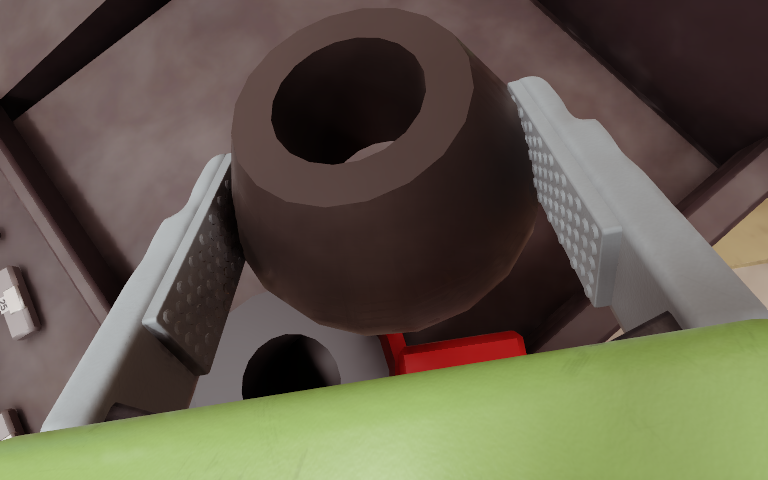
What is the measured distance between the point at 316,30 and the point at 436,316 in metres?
0.086

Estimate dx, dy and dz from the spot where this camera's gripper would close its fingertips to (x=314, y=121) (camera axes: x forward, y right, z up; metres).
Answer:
(-0.013, -0.018, 0.004)

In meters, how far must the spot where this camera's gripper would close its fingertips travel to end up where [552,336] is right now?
0.121

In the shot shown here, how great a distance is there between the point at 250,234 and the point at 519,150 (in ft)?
0.250

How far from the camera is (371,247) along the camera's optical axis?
3.89 inches

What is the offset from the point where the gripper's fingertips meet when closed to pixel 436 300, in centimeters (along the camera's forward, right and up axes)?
(-3.3, 1.7, -4.8)

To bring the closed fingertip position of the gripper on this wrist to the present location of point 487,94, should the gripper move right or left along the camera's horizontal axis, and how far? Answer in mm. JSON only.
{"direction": "right", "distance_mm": 29}

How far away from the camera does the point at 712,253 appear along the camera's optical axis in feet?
0.214

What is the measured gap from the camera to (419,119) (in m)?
0.097

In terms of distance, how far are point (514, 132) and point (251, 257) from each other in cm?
8.1

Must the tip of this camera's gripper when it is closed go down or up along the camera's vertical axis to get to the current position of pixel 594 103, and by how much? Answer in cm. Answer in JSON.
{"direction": "up", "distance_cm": 4.6}

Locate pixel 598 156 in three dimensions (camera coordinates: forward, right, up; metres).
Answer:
(0.089, 0.045, 0.018)

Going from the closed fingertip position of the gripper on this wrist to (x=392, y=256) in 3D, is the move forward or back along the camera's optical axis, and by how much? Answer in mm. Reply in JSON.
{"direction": "back", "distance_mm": 42}

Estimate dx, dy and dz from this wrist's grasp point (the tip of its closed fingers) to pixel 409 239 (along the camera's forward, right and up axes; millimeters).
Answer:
(-44, 9, -32)

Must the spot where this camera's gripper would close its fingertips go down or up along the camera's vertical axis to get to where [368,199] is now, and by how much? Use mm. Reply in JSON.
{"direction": "down", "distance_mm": 23}

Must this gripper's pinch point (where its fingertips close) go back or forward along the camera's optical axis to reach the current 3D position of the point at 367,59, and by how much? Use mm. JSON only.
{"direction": "back", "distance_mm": 23}

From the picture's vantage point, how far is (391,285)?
0.105m

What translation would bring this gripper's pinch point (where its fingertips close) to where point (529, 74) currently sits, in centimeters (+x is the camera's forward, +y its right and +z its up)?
(10.8, 8.9, 6.5)

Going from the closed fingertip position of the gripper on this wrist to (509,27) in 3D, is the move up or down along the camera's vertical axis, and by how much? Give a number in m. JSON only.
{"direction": "up", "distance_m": 0.096}

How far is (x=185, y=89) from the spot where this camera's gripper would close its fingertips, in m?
0.186
